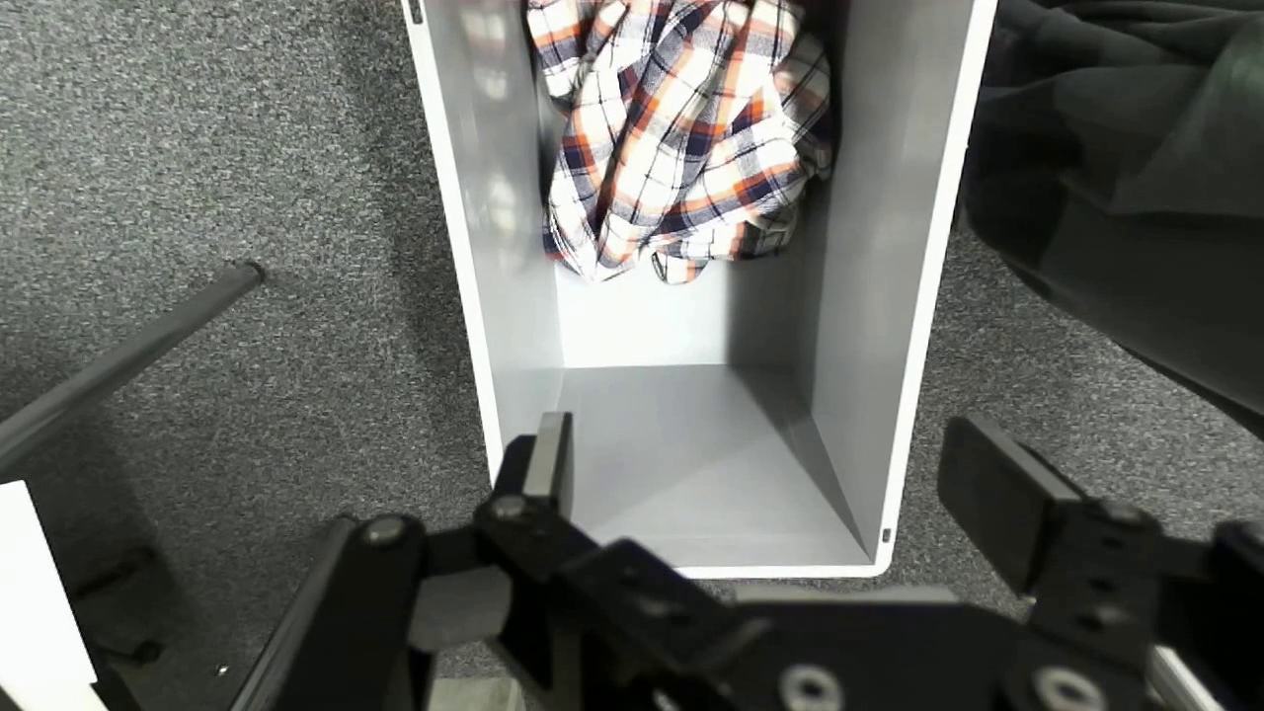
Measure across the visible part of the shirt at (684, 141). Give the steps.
Actual size ≈ 29.8 cm
Opposite edges: (562, 141), (830, 141)
Size in pixels = 830 − 562 = 268 px
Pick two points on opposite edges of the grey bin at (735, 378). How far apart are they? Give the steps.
Actual size ≈ 38.5 cm
Opposite edges: (460, 288), (936, 288)
Size in pixels = 936 − 460 = 476 px
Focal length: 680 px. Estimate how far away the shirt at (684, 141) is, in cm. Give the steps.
Distance from the camera = focal length × actual size / size in pixels = 680 × 29.8 / 268 = 75.6 cm
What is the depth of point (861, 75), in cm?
67.6
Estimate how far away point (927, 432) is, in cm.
148.5
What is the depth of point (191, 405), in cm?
150.6
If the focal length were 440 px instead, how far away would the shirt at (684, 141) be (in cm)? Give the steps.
Distance from the camera = focal length × actual size / size in pixels = 440 × 29.8 / 268 = 48.9 cm
